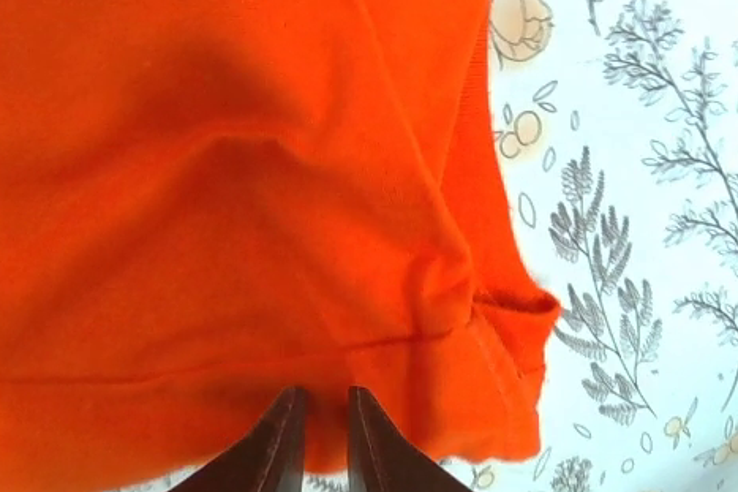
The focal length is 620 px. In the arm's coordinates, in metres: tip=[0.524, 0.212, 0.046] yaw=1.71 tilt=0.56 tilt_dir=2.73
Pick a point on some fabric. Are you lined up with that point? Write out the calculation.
Fabric: pixel (157, 182)
Spot straight below the gripper: (307, 372)
Gap right in the picture ≈ -0.032 m
Gap up in the picture ≈ 0.051 m
Picture right, in the arm's axes = (cos(yaw), sin(yaw)) = (cos(1.71), sin(1.71)) = (-0.139, 0.990)
Picture up, in the arm's axes = (-sin(yaw), cos(yaw)) = (-0.990, -0.139)
Move = gap right × picture right + gap up × picture up = -0.032 × (-0.139, 0.990) + 0.051 × (-0.990, -0.139) = (-0.046, -0.039) m
New position = tip + move = (0.524, 0.212) + (-0.046, -0.039) = (0.478, 0.173) m
Distance to move = √((-0.046)² + (-0.039)²) = 0.060 m
Lined up (within 0.02 m)? 0.060 ≥ 0.02, so no
